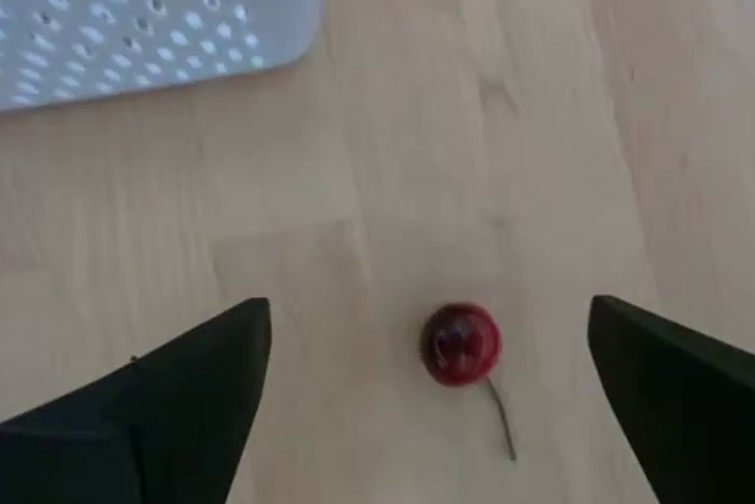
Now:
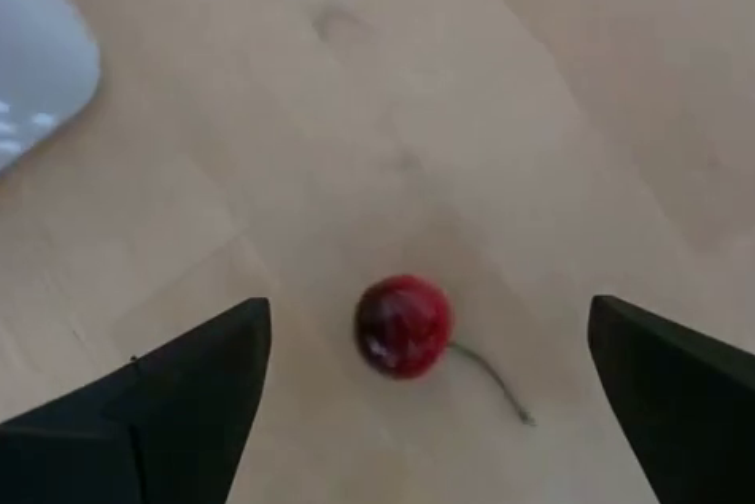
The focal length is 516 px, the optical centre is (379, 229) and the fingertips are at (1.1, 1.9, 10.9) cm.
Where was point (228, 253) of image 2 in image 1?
[339, 228]
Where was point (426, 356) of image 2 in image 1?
[469, 374]
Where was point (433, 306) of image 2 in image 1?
[489, 335]
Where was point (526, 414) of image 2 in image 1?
[515, 454]
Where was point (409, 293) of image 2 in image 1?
[477, 319]
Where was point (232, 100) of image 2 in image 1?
[394, 118]
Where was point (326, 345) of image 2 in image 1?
[389, 337]
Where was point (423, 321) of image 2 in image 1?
[479, 345]
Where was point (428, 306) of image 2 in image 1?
[486, 334]
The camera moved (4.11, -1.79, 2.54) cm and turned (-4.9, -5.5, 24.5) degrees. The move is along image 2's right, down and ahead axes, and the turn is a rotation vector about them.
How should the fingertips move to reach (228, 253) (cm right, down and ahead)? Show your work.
In image 1: (339, 228)
Lens distortion: small
With the camera's turn undone = (339, 228) rotated by (4.9, 5.5, -24.5) degrees = (381, 191)
Shift in x = 381 − 228 = 153 px
Pixels from centre = 381 − 379 = 2 px
Depth = (focal length × move right − pixels from centre × move ahead) / shift = (516 × 4.11 − 2 × 2.54) / 153 = (2120.76 − 5.08) / 153 = 2115.68 / 153 = 13.8 cm
Right of the camera = (x − centre x) × depth / focal length = (228 − 379) × 13.8 / 516 = -4.0 cm
Down from the camera = (y − centre y) × depth / focal length = (253 − 229) × 13.8 / 516 = 0.6 cm
Offset = (right, down, depth) − fingertips = (-4.0, 0.6, 13.8) − (1.1, 1.9, 10.9) = (-5.1, -1.3, 2.9) cm
Between the fingers? no
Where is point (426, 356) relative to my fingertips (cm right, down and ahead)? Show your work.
In image 1: (469, 374)
Lens distortion: small
With the camera's turn undone = (469, 374) rotated by (4.9, 5.5, -24.5) degrees = (561, 271)
Shift in x = 561 − 426 = 135 px
Pixels from centre = 561 − 379 = 182 px
Depth = (focal length × move right − pixels from centre × move ahead) / shift = (516 × 4.11 − 182 × 2.54) / 135 = (2120.76 − 462.28) / 135 = 1658.48 / 135 = 12.3 cm
Right of the camera = (x − centre x) × depth / focal length = (426 − 379) × 12.3 / 516 = 1.1 cm
Down from the camera = (y − centre y) × depth / focal length = (356 − 229) × 12.3 / 516 = 3.0 cm
Offset = (right, down, depth) − fingertips = (1.1, 3.0, 12.3) − (1.1, 1.9, 10.9) = (0.0, 1.1, 1.4) cm
Between the fingers? maybe
